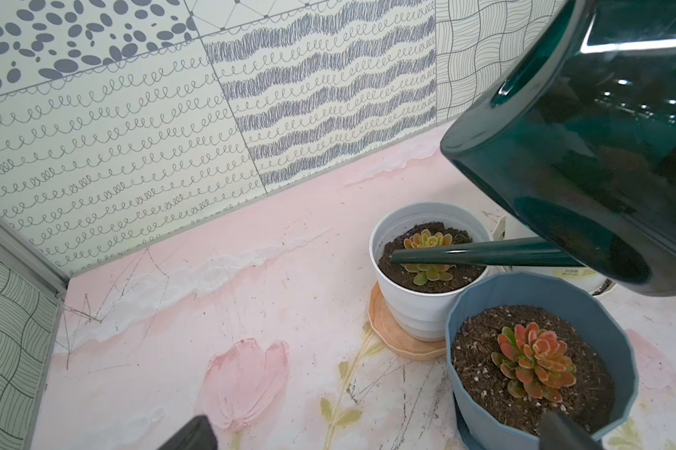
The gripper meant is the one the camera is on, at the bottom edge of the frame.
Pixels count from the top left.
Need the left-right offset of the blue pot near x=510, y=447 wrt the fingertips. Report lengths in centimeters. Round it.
Right 10 cm.
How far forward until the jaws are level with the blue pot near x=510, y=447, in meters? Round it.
0.10 m.
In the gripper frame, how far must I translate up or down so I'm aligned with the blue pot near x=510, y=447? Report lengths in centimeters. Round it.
Down 15 cm.
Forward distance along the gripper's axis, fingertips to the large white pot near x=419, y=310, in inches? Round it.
8 in.
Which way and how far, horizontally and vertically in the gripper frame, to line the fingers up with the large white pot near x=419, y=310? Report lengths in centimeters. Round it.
Right 4 cm and down 12 cm.
